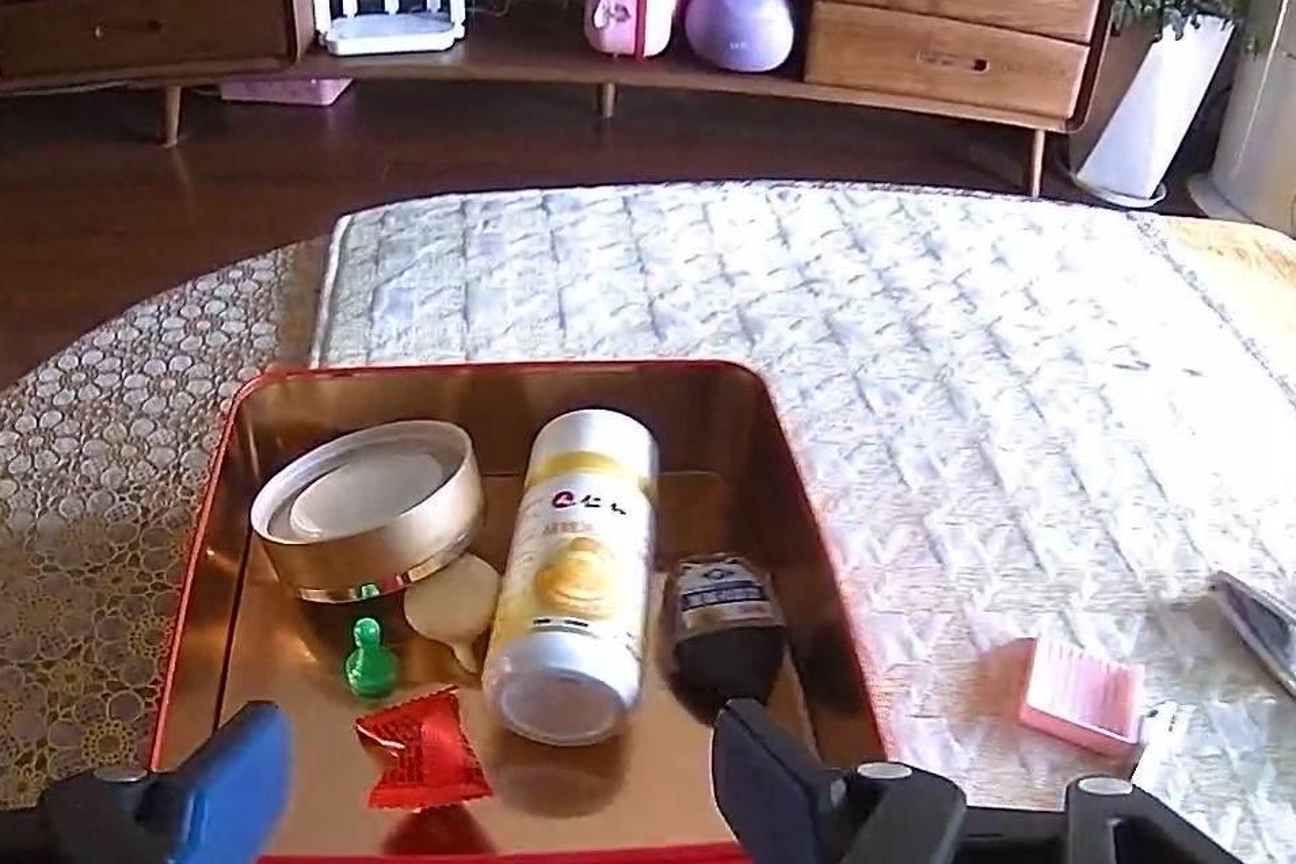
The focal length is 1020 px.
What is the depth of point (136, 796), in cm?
10.1
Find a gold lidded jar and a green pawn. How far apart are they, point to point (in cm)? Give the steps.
Gold lidded jar: pixel (369, 525), depth ~ 29.8 cm
Green pawn: pixel (362, 657), depth ~ 30.3 cm
Gap in the image plane ~ 4.0 cm
Depth gap = 30.3 - 29.8 = 0.5 cm
Total distance = sqrt(gap in the image plane**2 + depth gap**2) = sqrt(4.0**2 + 0.5**2) = 4.0 cm
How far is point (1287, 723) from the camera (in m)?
0.29
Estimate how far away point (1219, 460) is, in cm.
39.1
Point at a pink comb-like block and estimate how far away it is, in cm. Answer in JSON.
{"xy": [1078, 688], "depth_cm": 30.3}
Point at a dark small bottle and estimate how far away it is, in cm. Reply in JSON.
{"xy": [728, 634], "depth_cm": 30.3}
